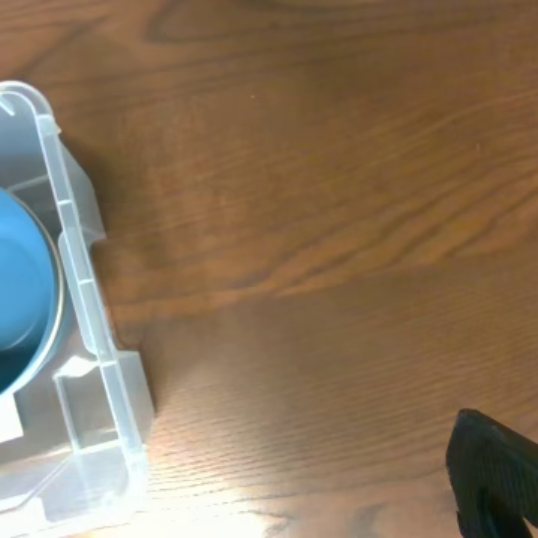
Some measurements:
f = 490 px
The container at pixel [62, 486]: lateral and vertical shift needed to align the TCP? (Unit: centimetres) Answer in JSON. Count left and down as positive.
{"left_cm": 10.8, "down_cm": 22.0}
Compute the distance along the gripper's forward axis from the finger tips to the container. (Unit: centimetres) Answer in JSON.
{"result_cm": 18.0}
